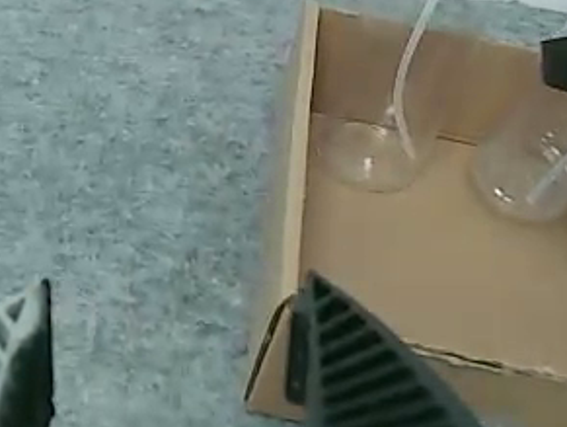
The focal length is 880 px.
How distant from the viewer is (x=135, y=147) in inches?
13.81

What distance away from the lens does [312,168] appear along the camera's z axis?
364 millimetres

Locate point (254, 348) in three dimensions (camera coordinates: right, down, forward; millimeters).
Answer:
(-9, 41, 271)

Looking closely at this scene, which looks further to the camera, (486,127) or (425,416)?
(486,127)

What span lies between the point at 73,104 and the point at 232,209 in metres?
0.085

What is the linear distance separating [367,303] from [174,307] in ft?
0.226

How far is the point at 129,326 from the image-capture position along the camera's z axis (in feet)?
0.940

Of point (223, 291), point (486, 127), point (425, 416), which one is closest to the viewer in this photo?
point (425, 416)

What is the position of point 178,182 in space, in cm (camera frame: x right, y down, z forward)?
(-4.1, -1.2, 34.1)

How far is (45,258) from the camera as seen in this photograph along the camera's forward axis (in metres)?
0.298

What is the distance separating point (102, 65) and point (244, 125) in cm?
7.1

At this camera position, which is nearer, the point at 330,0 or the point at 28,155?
the point at 28,155

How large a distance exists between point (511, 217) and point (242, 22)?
160mm

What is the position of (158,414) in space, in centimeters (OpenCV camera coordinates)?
(-3.8, 6.0, 26.6)

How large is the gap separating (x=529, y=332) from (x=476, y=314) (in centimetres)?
1.8

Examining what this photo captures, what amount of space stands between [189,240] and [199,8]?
16.5 centimetres

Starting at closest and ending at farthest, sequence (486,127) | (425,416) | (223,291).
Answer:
(425,416), (223,291), (486,127)

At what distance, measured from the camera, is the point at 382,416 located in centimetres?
10.4

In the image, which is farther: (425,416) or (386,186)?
(386,186)

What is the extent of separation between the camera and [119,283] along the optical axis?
299 millimetres

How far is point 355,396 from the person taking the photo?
0.108 metres

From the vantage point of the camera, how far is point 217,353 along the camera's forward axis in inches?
11.32

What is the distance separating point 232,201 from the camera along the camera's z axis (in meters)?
0.340
